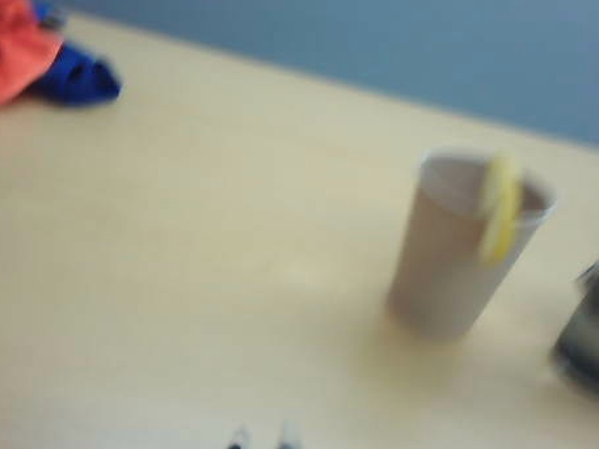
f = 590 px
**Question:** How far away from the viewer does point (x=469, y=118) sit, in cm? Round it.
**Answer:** Maybe 69 centimeters.

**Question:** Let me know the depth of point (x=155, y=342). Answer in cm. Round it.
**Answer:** It's about 29 centimeters away.

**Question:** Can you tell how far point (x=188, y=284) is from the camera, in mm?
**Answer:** It's 333 millimeters away.

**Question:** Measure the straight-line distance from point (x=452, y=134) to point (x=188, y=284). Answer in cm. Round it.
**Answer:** Straight line: 40 centimeters.

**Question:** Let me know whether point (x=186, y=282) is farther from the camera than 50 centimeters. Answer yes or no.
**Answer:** no

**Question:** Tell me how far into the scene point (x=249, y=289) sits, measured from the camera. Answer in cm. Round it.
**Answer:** About 34 centimeters from the camera.

